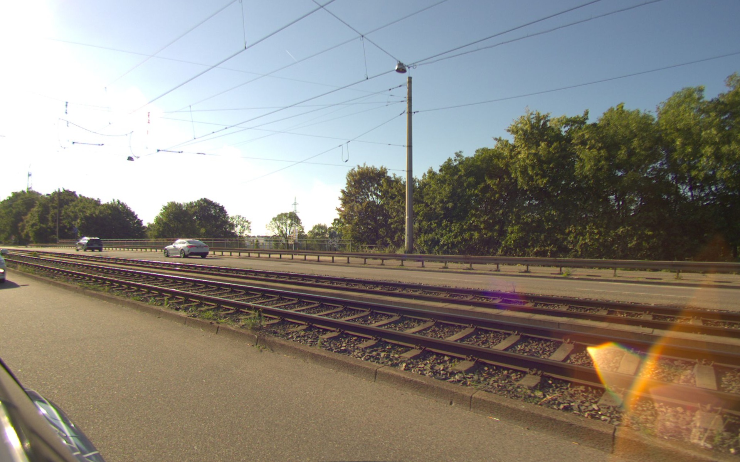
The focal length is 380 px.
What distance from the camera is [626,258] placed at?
18080 mm

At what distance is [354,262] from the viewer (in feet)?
83.6

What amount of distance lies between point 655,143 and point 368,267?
1576cm

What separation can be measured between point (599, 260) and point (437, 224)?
30.2 ft

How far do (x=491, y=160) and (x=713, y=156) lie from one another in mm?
10342

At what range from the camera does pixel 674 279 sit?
47.7 ft

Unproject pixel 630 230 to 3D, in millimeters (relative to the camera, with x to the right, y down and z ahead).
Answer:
(12529, 47, 18080)

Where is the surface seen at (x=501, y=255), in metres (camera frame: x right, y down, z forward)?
(7.68, 1.37, 21.48)

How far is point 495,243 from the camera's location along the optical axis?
22290 millimetres

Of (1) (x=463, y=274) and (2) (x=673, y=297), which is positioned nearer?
(2) (x=673, y=297)

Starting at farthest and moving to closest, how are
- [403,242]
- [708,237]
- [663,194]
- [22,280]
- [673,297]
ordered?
[403,242], [663,194], [708,237], [22,280], [673,297]

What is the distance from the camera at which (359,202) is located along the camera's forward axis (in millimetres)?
31690

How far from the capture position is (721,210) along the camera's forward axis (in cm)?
1689

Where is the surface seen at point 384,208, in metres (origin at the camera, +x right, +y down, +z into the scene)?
(1.64, -1.71, 31.19)

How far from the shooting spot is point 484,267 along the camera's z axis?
20818 mm

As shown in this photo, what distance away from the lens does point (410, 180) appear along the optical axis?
85.2 ft

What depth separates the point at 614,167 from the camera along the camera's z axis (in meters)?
19.1

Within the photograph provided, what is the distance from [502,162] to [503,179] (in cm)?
378

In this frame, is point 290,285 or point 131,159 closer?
point 290,285

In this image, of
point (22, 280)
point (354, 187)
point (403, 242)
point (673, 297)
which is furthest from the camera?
point (354, 187)

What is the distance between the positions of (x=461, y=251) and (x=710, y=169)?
11838mm

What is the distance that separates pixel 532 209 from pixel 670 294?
35.4 ft

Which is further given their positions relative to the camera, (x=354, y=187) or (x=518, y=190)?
(x=354, y=187)
